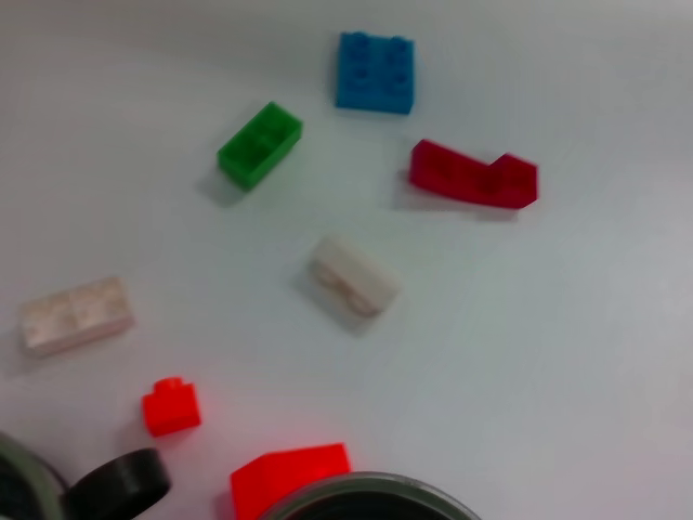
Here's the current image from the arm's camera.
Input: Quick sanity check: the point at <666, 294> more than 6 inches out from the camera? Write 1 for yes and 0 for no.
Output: 1
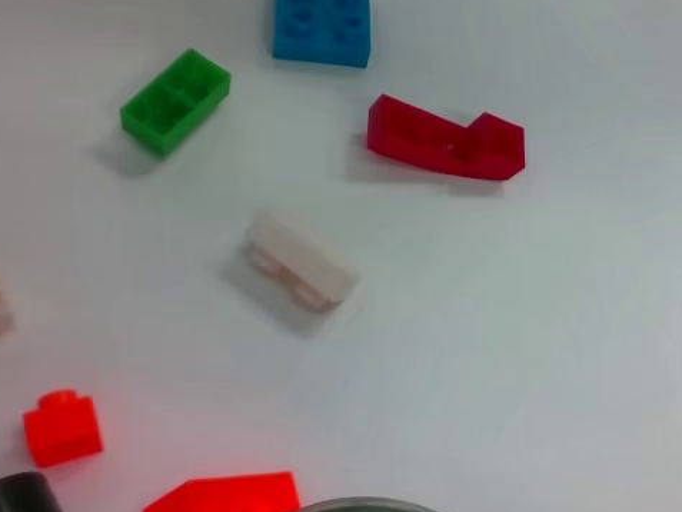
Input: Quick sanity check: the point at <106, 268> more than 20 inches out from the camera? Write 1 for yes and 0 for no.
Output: 0
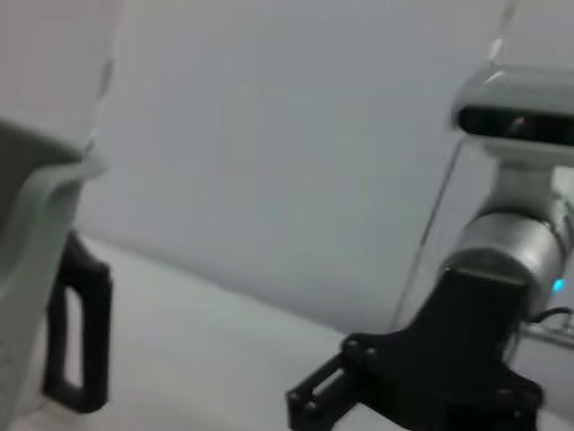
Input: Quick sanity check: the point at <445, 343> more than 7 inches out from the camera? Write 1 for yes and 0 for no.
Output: 1
